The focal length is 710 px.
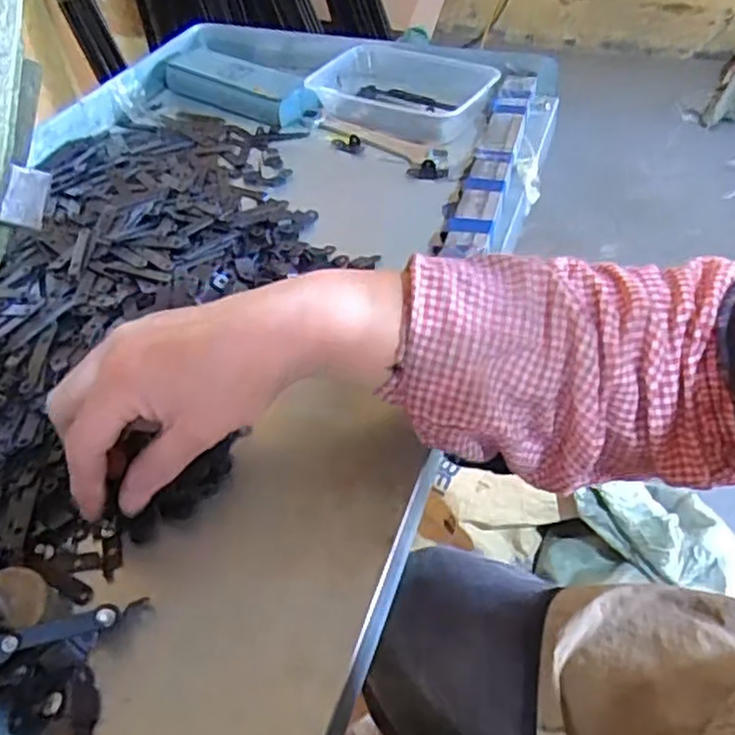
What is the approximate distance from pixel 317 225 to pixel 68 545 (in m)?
0.287

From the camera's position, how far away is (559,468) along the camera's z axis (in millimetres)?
368

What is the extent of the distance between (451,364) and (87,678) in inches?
8.07

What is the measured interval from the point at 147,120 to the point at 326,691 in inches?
21.74

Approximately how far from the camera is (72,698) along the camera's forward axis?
1.004ft

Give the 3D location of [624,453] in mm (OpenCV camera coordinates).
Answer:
(133, 44, 366)

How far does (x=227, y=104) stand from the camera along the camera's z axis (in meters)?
0.674

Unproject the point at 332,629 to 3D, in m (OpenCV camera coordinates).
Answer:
(-0.015, 0.115, 0.326)

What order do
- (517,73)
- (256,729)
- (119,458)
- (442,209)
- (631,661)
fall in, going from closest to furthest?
(256,729) < (119,458) < (631,661) < (442,209) < (517,73)

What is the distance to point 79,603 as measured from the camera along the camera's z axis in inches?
13.58

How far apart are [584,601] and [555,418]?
0.215 m

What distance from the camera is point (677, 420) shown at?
1.135ft

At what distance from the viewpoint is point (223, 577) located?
1.143 feet

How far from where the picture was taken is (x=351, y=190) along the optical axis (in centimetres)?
57.7

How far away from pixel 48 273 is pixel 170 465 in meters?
0.222

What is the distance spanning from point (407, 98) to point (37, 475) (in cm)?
48.1

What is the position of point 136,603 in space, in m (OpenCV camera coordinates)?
(-0.105, 0.107, 0.340)

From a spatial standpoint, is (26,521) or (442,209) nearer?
(26,521)

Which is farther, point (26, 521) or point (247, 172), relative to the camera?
point (247, 172)

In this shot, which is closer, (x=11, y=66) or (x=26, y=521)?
(x=11, y=66)

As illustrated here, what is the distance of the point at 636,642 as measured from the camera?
1.616ft

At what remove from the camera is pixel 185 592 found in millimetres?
344

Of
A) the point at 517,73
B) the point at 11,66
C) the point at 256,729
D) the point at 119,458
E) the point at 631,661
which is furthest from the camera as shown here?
the point at 517,73
